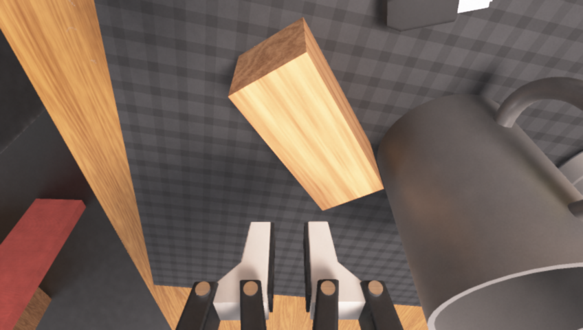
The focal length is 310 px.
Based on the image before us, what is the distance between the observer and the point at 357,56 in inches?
6.62

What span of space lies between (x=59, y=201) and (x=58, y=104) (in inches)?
62.49

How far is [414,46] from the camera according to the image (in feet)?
0.540

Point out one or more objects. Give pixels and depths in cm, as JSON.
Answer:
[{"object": "plug", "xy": [425, 12], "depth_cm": 13.9}, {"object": "block", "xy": [305, 116], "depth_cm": 14.5}, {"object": "mug", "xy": [486, 213], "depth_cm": 12.8}]

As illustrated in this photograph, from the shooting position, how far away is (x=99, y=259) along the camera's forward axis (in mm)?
1837

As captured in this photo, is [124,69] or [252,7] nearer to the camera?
[252,7]

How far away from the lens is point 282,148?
6.23 inches

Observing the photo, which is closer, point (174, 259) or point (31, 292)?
point (174, 259)

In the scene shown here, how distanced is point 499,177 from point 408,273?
23.3 centimetres

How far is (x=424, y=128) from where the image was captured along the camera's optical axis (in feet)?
0.578

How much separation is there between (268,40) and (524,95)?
0.128 m

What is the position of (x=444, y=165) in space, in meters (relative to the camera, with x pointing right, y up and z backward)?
(0.076, 0.000, -0.154)

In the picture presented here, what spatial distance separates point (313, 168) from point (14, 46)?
17.1 cm

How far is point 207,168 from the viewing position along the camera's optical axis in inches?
8.86

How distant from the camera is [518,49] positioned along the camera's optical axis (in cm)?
16.6

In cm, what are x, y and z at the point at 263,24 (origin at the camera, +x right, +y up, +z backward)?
(-1.4, 7.1, -15.6)

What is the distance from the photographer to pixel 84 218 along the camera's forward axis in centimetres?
156.2

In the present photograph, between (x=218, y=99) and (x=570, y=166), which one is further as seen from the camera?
(x=570, y=166)
